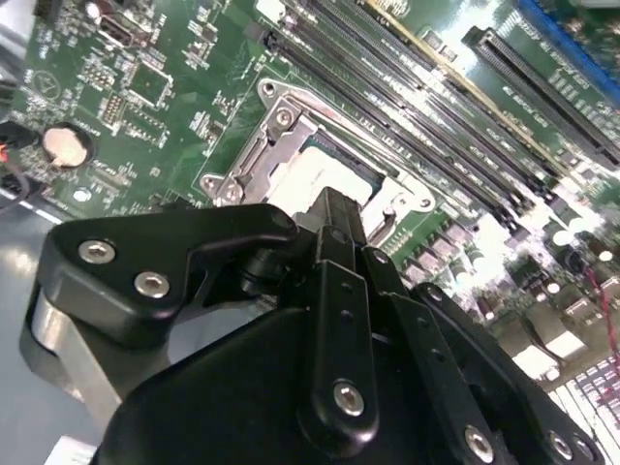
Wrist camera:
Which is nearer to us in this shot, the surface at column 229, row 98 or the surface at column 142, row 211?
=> surface at column 229, row 98
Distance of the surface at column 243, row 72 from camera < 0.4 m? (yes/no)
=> yes
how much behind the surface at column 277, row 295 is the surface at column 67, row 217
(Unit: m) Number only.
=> 0.099
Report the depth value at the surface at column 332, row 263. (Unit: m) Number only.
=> 0.099
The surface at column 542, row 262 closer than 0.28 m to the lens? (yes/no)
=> yes
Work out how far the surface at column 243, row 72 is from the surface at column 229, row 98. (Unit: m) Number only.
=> 0.014
